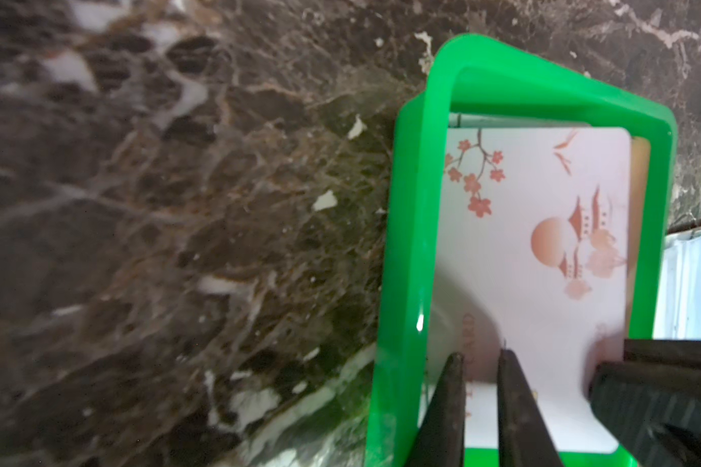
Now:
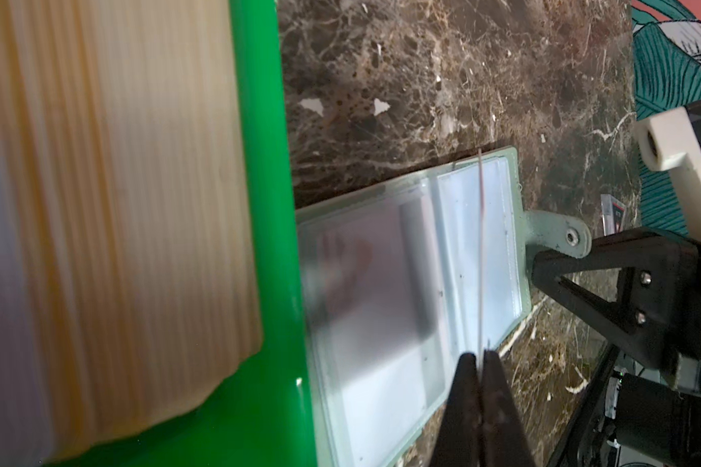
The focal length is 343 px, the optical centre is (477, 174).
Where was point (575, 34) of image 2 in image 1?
out of view
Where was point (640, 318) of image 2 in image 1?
out of view
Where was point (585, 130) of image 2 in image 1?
out of view
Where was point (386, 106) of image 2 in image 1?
hidden
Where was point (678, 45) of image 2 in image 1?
out of view
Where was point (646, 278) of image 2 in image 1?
out of view
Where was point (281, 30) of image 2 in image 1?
hidden
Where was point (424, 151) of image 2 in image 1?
hidden
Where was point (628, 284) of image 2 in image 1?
out of view
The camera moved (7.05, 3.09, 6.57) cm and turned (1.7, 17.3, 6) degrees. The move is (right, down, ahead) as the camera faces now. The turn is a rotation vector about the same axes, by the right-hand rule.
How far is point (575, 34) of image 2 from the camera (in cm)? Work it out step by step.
Match in image 1: out of view, so can't triangulate
Depth: about 31.6 cm
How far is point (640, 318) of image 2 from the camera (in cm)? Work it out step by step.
Match in image 1: out of view, so can't triangulate
Depth: about 19.2 cm
